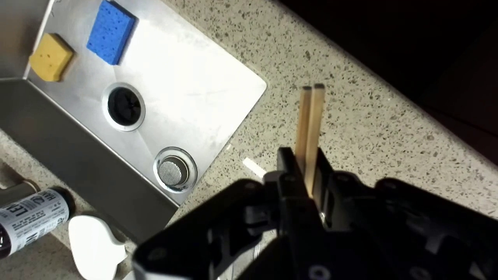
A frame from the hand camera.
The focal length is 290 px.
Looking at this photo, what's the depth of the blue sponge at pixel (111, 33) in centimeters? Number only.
59.3
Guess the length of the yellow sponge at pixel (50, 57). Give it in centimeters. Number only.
10.8
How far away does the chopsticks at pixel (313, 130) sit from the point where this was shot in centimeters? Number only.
15.0
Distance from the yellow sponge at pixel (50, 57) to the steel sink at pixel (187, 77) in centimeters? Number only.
32.6
